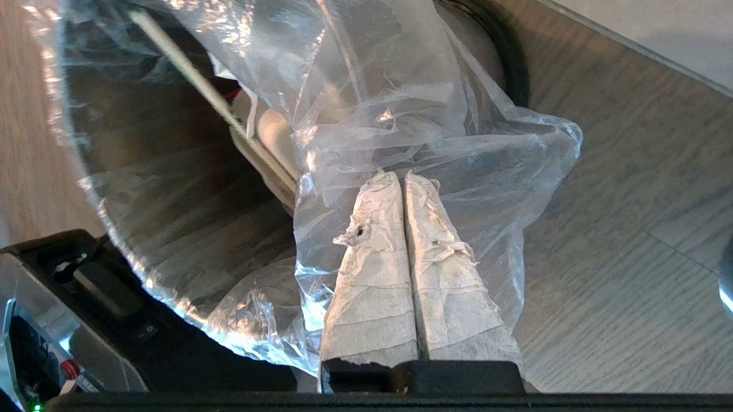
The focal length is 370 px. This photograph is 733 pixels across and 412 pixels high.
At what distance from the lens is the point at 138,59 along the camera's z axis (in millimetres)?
196

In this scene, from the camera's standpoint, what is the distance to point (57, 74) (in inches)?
7.31

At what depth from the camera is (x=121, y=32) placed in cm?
18.1

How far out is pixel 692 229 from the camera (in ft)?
1.13

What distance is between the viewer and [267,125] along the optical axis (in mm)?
205

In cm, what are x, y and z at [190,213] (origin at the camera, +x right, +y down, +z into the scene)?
(-11.4, 0.5, 23.6)

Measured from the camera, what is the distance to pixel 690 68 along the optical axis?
0.31 metres

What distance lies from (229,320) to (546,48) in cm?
36.0

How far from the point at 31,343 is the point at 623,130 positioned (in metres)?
0.90

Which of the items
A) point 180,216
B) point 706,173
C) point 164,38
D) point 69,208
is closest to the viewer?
point 164,38

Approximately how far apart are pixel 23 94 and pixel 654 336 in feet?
3.89

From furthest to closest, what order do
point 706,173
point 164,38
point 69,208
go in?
1. point 69,208
2. point 706,173
3. point 164,38

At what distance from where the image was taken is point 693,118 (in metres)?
0.32

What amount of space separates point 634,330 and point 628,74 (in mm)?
268

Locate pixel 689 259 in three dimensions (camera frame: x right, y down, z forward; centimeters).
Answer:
(31.3, 5.2, 35.4)

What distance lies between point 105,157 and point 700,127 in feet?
1.51

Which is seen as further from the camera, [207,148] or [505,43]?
[505,43]

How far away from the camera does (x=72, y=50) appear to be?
0.18m

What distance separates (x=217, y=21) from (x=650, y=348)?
1.631 ft

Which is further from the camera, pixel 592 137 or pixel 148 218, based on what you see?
pixel 592 137

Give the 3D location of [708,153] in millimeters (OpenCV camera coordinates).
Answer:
(302, -47, 323)

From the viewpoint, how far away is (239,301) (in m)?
0.18

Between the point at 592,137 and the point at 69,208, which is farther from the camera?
the point at 69,208
